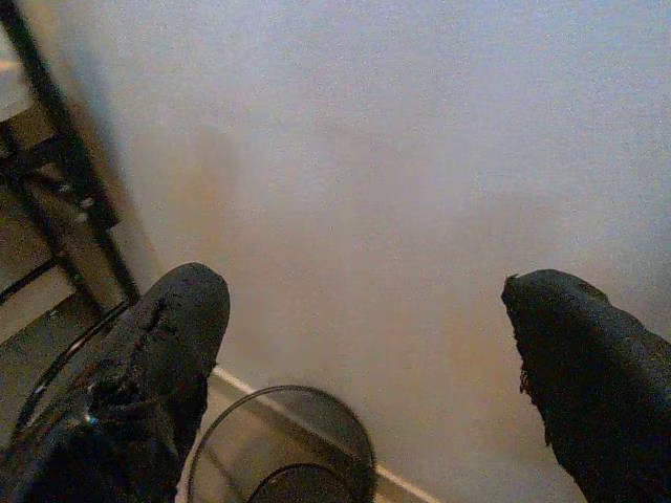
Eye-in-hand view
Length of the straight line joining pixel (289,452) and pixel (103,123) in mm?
Looks like 628 mm.
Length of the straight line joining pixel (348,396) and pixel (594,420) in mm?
Looks like 569 mm.
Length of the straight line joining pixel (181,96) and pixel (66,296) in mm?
Looks like 632 mm.
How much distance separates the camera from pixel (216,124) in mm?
Depth: 430 mm.
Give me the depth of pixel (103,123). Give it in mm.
549 mm or so.
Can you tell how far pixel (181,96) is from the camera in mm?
Close to 436 mm.
